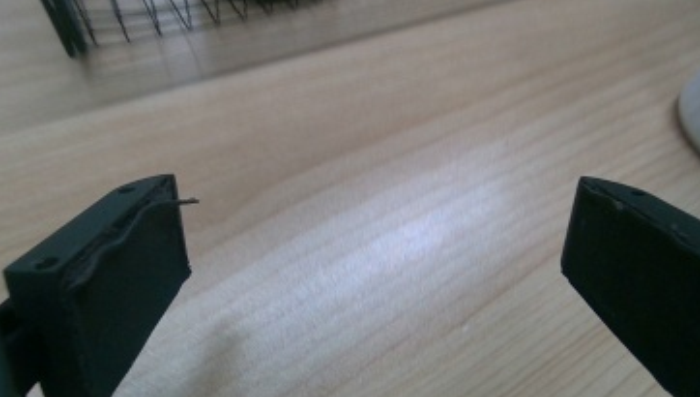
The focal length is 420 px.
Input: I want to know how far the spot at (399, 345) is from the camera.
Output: 13.3 centimeters.
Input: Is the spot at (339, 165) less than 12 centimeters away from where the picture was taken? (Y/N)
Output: N.
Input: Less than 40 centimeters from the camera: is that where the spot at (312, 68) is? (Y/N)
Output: Y.
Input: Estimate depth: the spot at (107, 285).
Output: 6.3 centimeters.
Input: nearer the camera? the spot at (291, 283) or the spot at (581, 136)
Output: The spot at (291, 283).
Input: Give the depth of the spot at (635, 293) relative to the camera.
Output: 7.4 centimeters.
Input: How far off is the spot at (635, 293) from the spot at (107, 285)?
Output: 8.8 centimeters.
